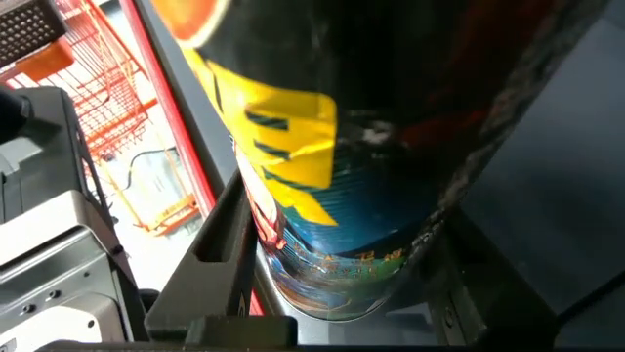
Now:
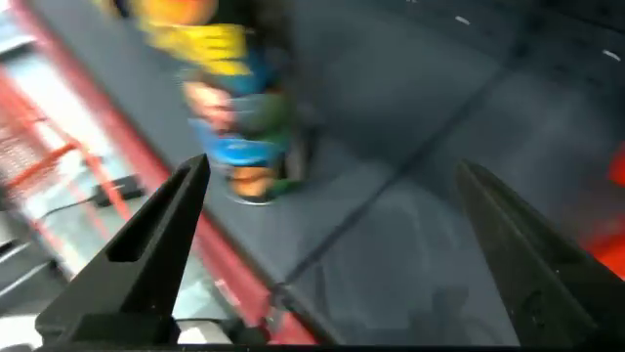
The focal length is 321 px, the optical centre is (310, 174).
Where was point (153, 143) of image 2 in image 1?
[216, 169]
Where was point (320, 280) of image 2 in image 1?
out of view
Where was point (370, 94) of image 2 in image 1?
[522, 147]
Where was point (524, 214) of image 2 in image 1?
on the gripper
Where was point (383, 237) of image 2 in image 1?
out of view
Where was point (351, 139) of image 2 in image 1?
[482, 220]
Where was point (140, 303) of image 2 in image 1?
on the gripper
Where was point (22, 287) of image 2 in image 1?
[83, 276]
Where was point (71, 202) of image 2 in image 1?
[157, 150]
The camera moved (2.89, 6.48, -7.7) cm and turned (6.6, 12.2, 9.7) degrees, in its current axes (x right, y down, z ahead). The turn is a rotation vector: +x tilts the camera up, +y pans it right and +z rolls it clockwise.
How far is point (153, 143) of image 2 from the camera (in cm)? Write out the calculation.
Match in image 1: (216, 169)
Lens distortion: small
Without the rotation = (216, 169) rotated by (-6.6, -12.2, -9.7) degrees = (139, 231)
Parallax in y = 231 - 143 = 88 px
Pixels from centre = 231 - 174 = 57 px
Depth = (focal length * move down - pixels from centre * move ahead) / parallax = (321 * 6.48 - 57 * (-7.7)) / 88 = (2080.08 - (-438.9)) / 88 = 2518.98 / 88 = 28.6 cm
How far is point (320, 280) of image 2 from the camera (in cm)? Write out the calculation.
Match in image 1: out of view, so can't triangulate
Depth ~ 20.8 cm
